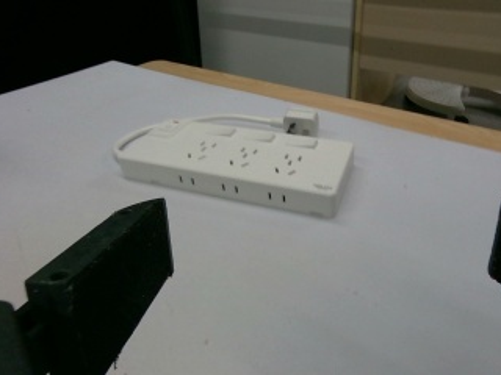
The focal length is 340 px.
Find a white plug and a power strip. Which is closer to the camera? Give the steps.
White plug: pixel (299, 121), depth ≈ 36.1 cm
Power strip: pixel (277, 169), depth ≈ 29.6 cm
Comparison: 29.6 < 36.1
Closer: power strip
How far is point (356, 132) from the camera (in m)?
0.400
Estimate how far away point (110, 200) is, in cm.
30.6
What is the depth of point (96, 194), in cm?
31.4
